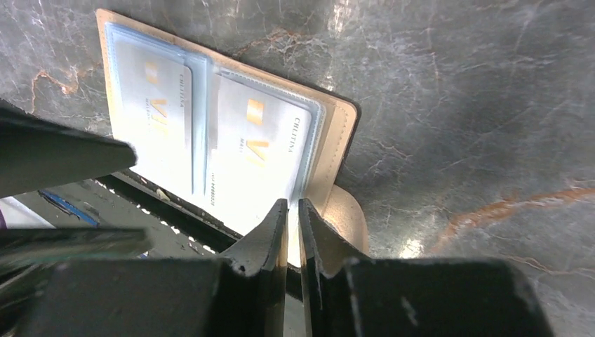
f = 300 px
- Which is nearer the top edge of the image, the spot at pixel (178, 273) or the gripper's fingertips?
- The gripper's fingertips.
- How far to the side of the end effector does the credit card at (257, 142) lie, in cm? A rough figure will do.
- Left by 2 cm.
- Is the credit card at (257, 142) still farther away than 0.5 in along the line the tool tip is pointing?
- Yes.
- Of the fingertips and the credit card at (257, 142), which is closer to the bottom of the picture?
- The fingertips.
